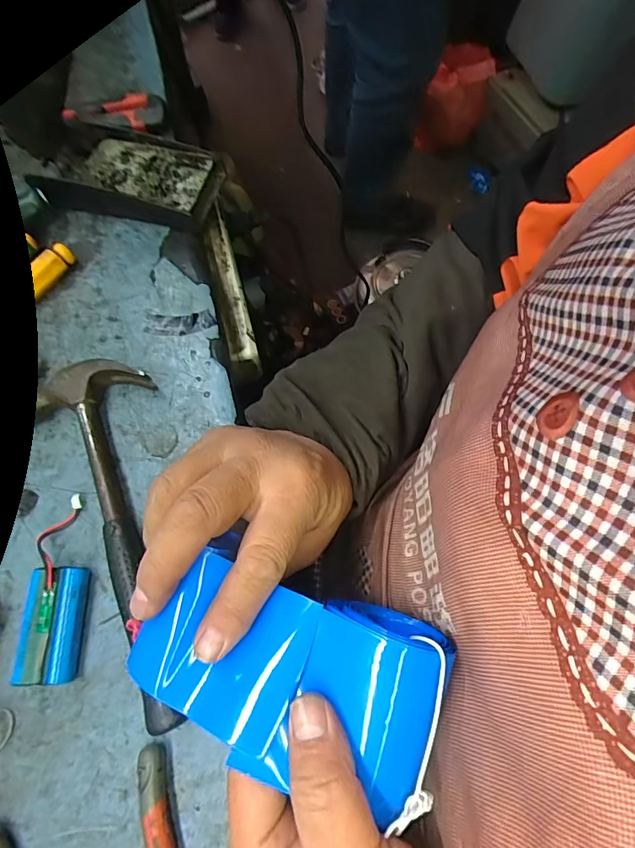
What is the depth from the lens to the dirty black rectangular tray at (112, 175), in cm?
42.0
